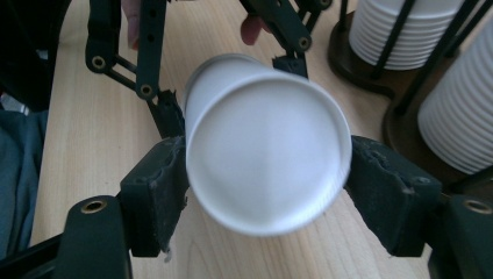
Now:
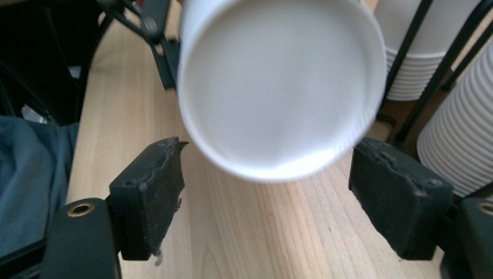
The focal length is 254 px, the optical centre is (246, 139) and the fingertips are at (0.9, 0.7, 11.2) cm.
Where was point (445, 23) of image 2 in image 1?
out of view
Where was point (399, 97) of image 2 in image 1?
[399, 66]
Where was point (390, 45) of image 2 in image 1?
[388, 7]
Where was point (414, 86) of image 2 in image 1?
[417, 53]
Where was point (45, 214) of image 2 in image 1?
[12, 211]
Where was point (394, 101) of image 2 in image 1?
[394, 71]
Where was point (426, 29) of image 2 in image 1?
out of view
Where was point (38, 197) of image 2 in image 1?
[3, 192]
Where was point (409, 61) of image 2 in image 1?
[411, 23]
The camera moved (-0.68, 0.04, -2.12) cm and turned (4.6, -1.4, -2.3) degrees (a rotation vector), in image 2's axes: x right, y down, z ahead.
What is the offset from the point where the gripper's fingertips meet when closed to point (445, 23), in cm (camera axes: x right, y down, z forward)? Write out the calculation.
In image 1: out of view, so can't triangulate
Depth ~ 17.2 cm
Right of the camera ~ 13.7 cm
Down from the camera ~ -7.9 cm
From the fingertips = (right, down, depth) - fingertips = (13.7, -7.9, 17.2) - (0.9, 0.7, 11.2) = (12.8, -8.6, 6.0) cm
Between the fingers? no
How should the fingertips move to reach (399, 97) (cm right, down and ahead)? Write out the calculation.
In image 1: (399, 66)
Lens distortion: small
Corrected for the turn = (399, 66) rotated by (-4.6, 1.4, 2.3) degrees = (407, 93)
Disparity in x = 407 - 399 = 8 px, too small to triangulate
Depth ~ 22.8 cm
Right of the camera ~ 13.9 cm
Down from the camera ~ -3.8 cm
From the fingertips = (right, down, depth) - fingertips = (13.9, -3.8, 22.8) - (0.9, 0.7, 11.2) = (13.0, -4.5, 11.6) cm
Between the fingers? no
